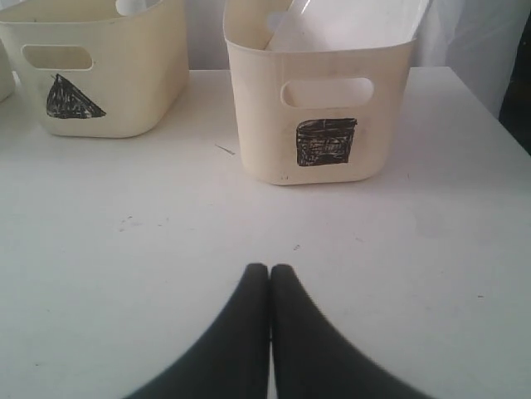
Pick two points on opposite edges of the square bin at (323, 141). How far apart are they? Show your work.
Real size ≈ 15.7 cm
Opposite edges: (234, 92), (402, 92)
Size in the image = 402 − 234 = 168 px
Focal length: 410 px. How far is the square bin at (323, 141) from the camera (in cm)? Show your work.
Depth = focal length × real size / size in the image = 410 × 15.7 / 168 = 38.3 cm
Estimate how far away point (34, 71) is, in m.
0.484
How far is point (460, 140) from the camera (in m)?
0.522
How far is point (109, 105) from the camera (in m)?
0.509
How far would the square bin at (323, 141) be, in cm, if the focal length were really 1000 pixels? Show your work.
Depth = focal length × real size / size in the image = 1000 × 15.7 / 168 = 93.5 cm
